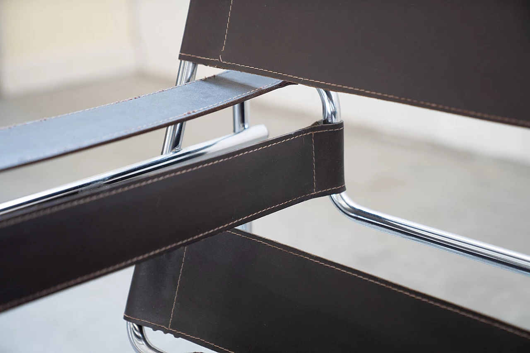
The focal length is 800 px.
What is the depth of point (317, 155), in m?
0.981
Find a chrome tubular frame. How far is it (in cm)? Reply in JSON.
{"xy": [175, 145], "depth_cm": 104.5}
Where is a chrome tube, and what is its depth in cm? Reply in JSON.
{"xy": [239, 127], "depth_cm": 111.7}
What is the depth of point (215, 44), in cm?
102.2
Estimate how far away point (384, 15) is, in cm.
89.4
